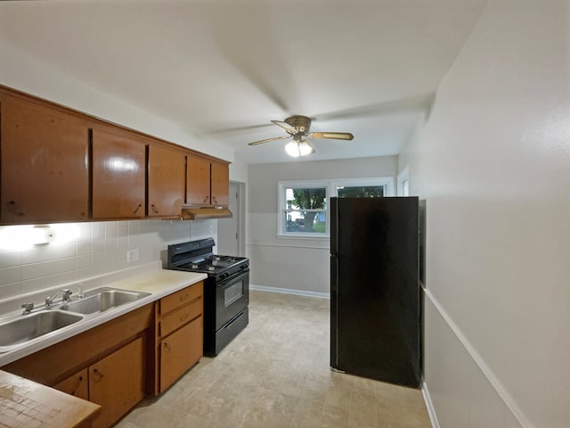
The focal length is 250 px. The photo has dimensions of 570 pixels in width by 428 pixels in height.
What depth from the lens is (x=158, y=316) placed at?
2.06 m

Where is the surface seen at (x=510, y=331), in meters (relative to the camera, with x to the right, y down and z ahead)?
(0.82, 0.42, 0.89)

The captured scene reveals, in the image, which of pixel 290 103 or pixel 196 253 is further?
pixel 196 253

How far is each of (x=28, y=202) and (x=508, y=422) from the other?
255 cm

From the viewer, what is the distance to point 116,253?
7.69 ft

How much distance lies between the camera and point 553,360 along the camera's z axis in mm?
695

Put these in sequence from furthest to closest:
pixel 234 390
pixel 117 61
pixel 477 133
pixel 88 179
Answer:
pixel 234 390, pixel 88 179, pixel 117 61, pixel 477 133

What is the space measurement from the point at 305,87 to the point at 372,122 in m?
1.05

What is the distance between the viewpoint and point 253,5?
1.10 meters

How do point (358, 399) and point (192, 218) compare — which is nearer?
point (358, 399)

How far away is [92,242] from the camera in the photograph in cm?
215

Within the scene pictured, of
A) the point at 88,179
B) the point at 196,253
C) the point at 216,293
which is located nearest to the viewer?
the point at 88,179

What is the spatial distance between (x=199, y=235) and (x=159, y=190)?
119cm

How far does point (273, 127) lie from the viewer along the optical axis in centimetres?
267

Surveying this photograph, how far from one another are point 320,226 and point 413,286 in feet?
7.89

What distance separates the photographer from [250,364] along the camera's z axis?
100 inches

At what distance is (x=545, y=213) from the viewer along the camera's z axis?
735 millimetres

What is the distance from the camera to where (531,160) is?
31.4 inches

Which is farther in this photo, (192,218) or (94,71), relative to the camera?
(192,218)

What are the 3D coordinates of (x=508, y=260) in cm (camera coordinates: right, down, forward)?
(84, 18, 93)

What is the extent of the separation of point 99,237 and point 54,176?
775 mm

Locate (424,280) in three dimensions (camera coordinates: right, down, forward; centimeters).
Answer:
(126, 60, 223)

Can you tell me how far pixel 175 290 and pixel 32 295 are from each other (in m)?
0.92
